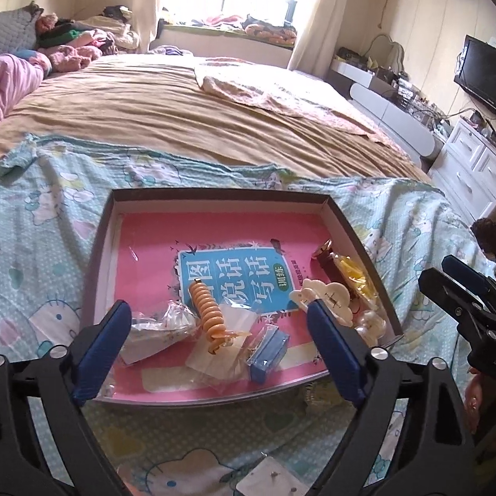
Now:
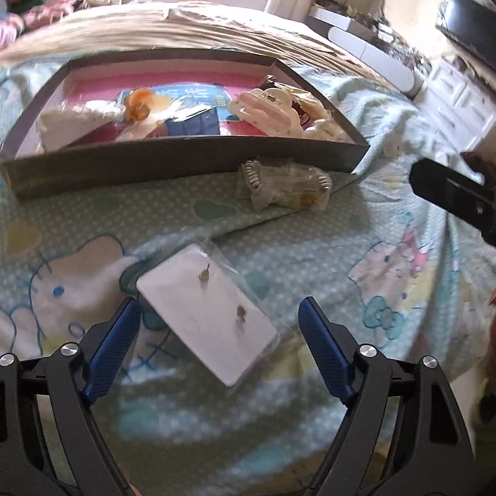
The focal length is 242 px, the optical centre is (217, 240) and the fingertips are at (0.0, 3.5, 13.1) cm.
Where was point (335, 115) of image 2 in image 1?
[381, 296]
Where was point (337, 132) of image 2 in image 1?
[381, 326]
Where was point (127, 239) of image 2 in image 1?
[220, 453]
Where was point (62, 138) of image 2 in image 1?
[140, 354]
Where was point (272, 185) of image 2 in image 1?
[322, 395]
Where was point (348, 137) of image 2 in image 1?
[389, 326]
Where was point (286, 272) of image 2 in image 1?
[320, 456]
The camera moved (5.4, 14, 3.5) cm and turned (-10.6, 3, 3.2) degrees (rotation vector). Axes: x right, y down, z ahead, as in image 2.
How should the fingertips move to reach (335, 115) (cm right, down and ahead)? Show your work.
Same point in image 1: (381, 296)
Lens distortion: too large to triangulate
Depth ≈ 21.1 cm
Right of the camera ≈ 12.6 cm
Down from the camera ≈ -13.3 cm
Offset = (right, down, depth) - fingertips = (12.6, -13.3, 21.1) - (0.0, 3.5, 13.1) = (12.6, -16.8, 8.0) cm
Between the fingers? no
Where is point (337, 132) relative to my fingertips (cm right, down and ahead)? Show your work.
Same point in image 1: (381, 326)
Lens distortion: too large to triangulate
Depth ≈ 18.4 cm
Right of the camera ≈ 10.8 cm
Down from the camera ≈ -9.8 cm
Offset = (right, down, depth) - fingertips = (10.8, -9.8, 18.4) - (0.0, 3.5, 13.1) = (10.8, -13.3, 5.3) cm
Between the fingers? no
